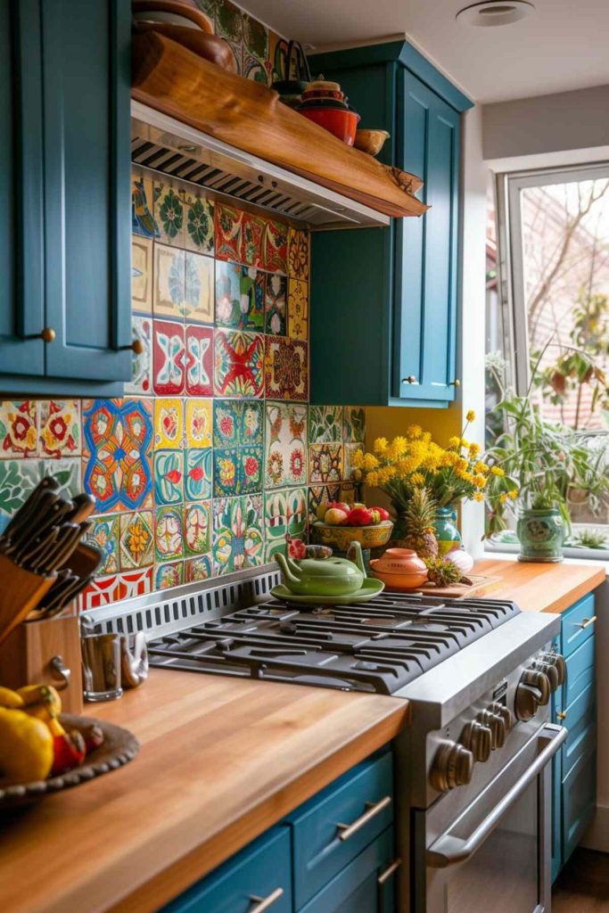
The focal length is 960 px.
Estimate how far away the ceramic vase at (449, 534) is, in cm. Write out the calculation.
Edges: (442, 507), (449, 552)
Actual size ≈ 14.5 cm
Size in pixels = √((449 - 442)² + (552 - 507)²) = 46 px
Distance = focal length · actual size / size in pixels = 960 · 14.5 / 46 = 302.6 cm
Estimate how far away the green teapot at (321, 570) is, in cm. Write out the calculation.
Edges: (281, 579), (364, 568)
Actual size ≈ 20.7 cm
Size in pixels = √((364 - 281)² + (579 - 568)²) = 84 px
Distance = focal length · actual size / size in pixels = 960 · 20.7 / 84 = 236.6 cm
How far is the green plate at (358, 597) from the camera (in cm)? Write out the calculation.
Edges: (271, 596), (384, 589)
Actual size ≈ 28.2 cm
Size in pixels = √((384 - 271)² + (596 - 589)²) = 113 px
Distance = focal length · actual size / size in pixels = 960 · 28.2 / 113 = 239.6 cm
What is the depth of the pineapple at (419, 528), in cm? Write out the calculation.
Edges: (418, 488), (422, 559)
Actual size ≈ 21.9 cm
Size in pixels = √((422 - 418)² + (559 - 488)²) = 71 px
Distance = focal length · actual size / size in pixels = 960 · 21.9 / 71 = 296.1 cm
